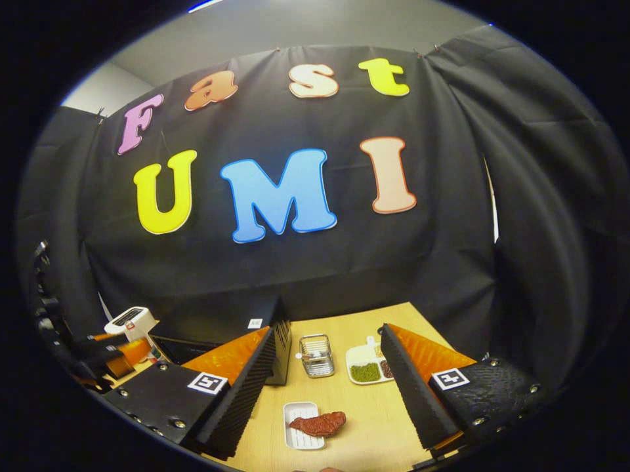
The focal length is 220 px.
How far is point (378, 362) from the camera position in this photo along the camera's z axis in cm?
41.5

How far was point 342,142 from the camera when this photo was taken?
0.61m

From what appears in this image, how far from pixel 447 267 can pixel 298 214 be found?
1.861 feet

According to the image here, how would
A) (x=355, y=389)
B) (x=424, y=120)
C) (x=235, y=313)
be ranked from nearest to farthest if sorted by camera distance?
(x=355, y=389) < (x=235, y=313) < (x=424, y=120)

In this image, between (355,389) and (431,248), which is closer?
(355,389)

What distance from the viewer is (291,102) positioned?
22.91 inches

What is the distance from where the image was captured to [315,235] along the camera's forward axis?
2.146ft

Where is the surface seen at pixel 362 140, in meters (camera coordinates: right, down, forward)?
(0.151, -0.355, 0.610)

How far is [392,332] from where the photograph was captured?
121 millimetres

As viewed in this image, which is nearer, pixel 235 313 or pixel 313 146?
pixel 235 313

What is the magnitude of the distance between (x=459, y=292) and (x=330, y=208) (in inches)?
23.35

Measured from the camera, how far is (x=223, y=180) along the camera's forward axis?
0.61 m

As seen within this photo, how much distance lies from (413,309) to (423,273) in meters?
0.15

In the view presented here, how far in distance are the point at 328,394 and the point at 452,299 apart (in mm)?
583

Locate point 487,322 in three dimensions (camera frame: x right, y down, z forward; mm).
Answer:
(722, 412, 584)

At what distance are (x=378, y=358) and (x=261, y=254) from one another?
1.612ft

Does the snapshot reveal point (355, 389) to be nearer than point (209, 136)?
Yes

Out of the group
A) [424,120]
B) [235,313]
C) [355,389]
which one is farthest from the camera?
[424,120]

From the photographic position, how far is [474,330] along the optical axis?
599mm

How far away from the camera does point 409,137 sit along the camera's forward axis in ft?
1.99

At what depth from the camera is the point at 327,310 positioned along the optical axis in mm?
692

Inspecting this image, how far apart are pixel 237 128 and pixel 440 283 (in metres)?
0.95

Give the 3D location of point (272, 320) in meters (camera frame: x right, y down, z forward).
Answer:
(-0.101, 0.221, 0.441)
